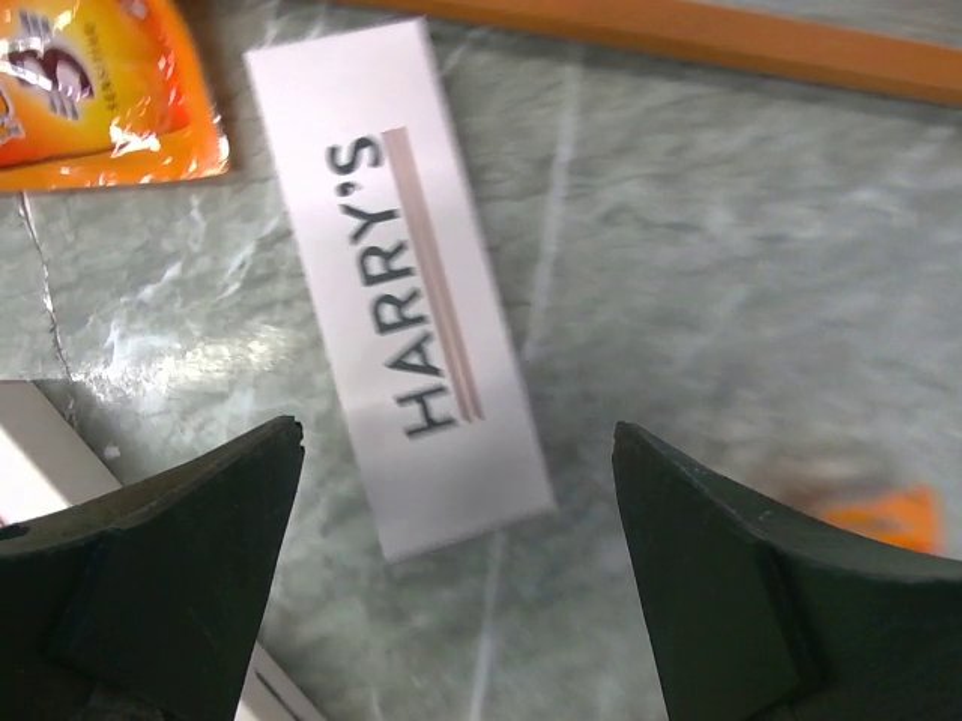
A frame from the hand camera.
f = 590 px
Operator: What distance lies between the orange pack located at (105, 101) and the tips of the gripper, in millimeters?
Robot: 155 millimeters.
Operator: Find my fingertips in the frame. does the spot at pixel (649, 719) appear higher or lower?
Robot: Lower.
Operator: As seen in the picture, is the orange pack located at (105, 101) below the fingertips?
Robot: No.
